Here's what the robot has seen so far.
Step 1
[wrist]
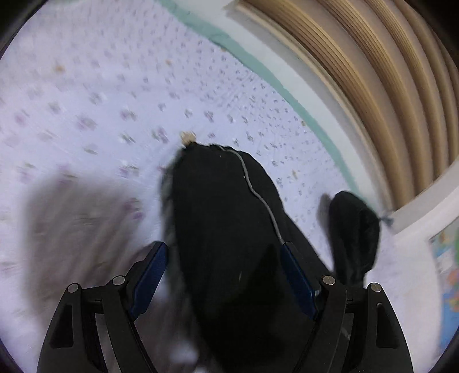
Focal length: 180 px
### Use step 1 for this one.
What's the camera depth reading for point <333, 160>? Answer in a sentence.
The camera is 646 millimetres from point <333, 160>.

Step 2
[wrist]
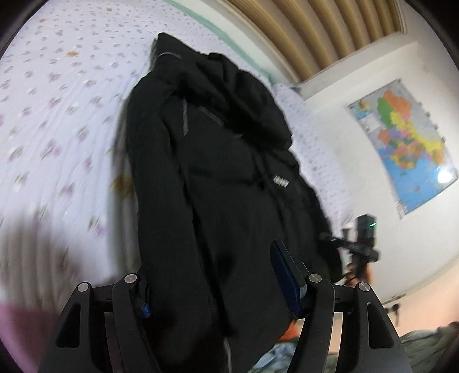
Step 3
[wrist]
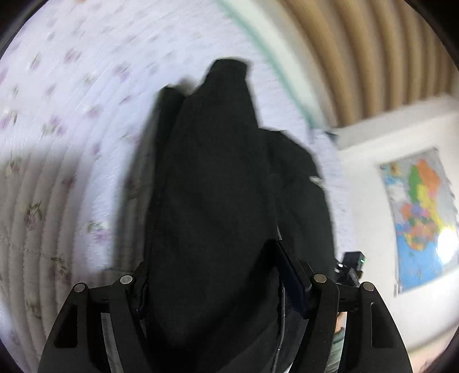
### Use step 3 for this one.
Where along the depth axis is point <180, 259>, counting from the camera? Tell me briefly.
Around 84 millimetres.

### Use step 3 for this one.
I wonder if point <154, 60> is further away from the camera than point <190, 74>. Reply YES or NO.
NO

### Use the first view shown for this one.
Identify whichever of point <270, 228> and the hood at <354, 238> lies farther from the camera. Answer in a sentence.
It's the hood at <354, 238>.

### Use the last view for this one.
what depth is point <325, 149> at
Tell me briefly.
About 807 millimetres.

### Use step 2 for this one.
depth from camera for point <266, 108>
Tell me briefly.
Estimated at 293 millimetres.

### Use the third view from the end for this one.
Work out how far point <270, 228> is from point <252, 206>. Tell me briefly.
Best guess: 24 millimetres.

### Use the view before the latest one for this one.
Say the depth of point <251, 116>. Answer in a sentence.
It's 283 millimetres away.

